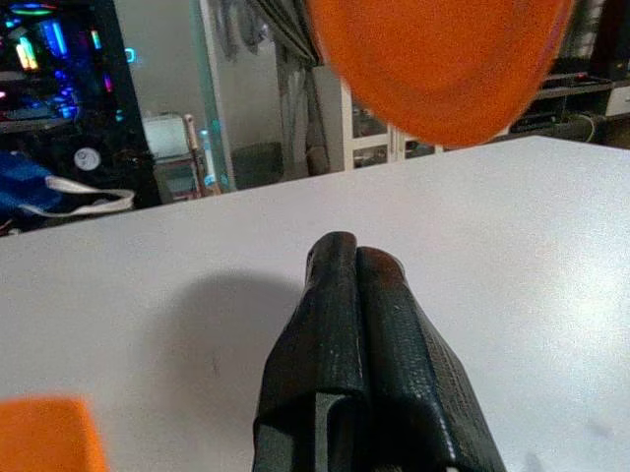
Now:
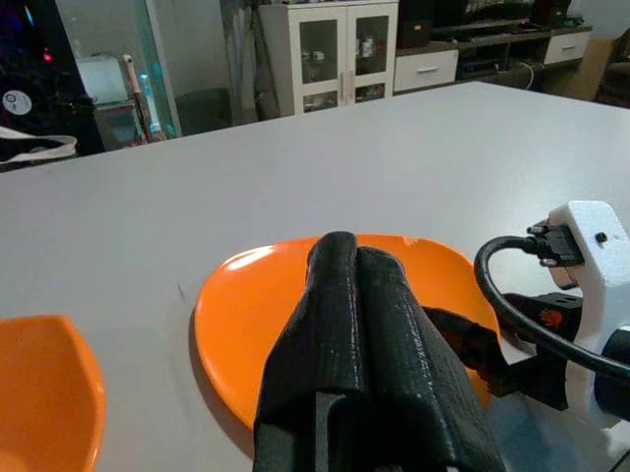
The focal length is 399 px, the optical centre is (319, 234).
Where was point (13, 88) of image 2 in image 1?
[84, 147]
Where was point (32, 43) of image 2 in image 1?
[107, 106]
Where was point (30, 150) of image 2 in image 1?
[92, 203]
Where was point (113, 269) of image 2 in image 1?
[148, 332]
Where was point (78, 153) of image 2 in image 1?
[134, 207]
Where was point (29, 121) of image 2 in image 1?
[95, 176]
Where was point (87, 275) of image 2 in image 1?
[121, 337]
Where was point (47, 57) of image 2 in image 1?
[119, 118]
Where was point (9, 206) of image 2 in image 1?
[62, 258]
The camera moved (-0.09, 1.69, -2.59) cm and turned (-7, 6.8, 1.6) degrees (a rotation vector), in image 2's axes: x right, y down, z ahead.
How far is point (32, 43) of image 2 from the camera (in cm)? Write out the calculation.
Match in image 1: (107, 106)
Lens distortion: small
Corrected for the turn = (107, 106) rotated by (7, -6.8, -1.6) degrees = (24, 45)
Parallax in x = 24 − 32 = -8 px, too small to triangulate
Depth ≈ 94.6 cm
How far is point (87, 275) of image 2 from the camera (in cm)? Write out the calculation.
Match in image 1: (121, 337)
Lens distortion: small
Corrected for the turn = (121, 337) rotated by (7, -6.8, -1.6) degrees = (67, 298)
Parallax in y = 298 − 275 = 23 px
Pixels from centre = 298 − 234 = 64 px
Depth = (focal length × move down − pixels from centre × move ahead) ÷ parallax = (399 × 1.69 − 64 × (-2.59)) ÷ 23 = (674.31 − (-165.76)) ÷ 23 = 840.07 ÷ 23 = 36.5 cm
